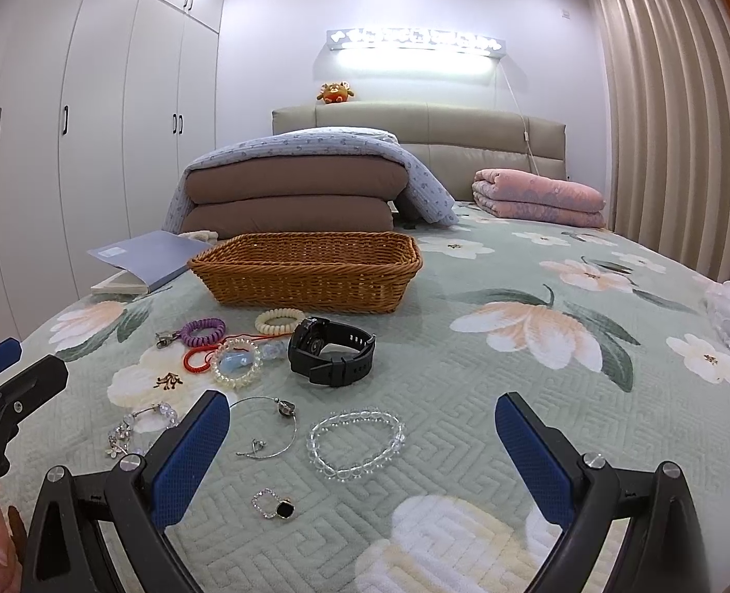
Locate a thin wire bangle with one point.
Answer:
[268,426]

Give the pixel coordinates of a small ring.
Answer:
(273,503)

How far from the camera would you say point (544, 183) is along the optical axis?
3.936 ft

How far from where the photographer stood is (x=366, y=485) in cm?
15.7

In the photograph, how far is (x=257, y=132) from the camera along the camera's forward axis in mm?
1905

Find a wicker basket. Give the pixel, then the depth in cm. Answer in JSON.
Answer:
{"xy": [310, 271], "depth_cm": 32.6}

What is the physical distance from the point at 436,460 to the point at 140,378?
263 millimetres

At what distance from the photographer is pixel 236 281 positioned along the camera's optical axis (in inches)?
14.06

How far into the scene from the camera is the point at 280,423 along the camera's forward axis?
0.665 feet

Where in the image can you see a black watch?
(332, 351)

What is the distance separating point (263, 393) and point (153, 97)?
1.85 m

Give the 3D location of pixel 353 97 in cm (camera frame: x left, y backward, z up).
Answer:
(7.4, -179.1, 130.5)

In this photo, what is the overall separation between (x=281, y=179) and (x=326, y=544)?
0.82 meters

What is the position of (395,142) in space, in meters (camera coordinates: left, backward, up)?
(-0.134, -1.280, 0.677)

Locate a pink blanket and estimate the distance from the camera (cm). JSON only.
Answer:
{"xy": [537, 198], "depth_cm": 121.4}

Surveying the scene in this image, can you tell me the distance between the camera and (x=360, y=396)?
232 millimetres

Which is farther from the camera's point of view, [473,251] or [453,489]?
[473,251]

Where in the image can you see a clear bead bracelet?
(356, 442)

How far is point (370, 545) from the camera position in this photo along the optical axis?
4.77 inches

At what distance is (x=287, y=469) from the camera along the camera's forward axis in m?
0.17

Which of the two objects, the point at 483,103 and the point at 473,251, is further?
the point at 483,103

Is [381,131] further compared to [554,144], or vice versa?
[554,144]

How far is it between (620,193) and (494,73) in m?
1.20
